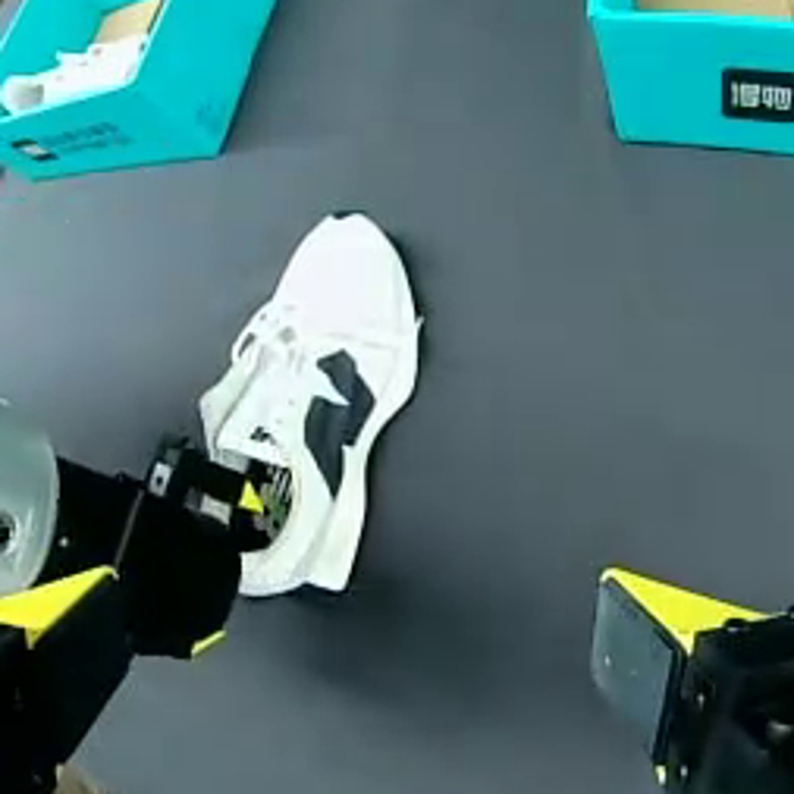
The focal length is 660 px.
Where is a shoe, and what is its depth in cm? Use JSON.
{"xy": [324, 362], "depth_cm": 44.5}
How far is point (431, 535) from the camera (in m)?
0.449
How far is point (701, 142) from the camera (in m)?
0.430
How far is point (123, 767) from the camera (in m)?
0.505
